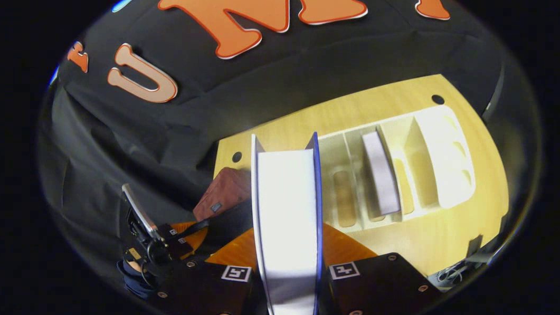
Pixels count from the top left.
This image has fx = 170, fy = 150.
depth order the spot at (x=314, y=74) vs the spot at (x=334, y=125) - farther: spot at (x=334, y=125)
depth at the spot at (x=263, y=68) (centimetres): 37.5
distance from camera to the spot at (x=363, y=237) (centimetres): 36.6
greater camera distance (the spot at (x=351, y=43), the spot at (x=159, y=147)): spot at (x=159, y=147)
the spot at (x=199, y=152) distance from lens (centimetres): 68.4
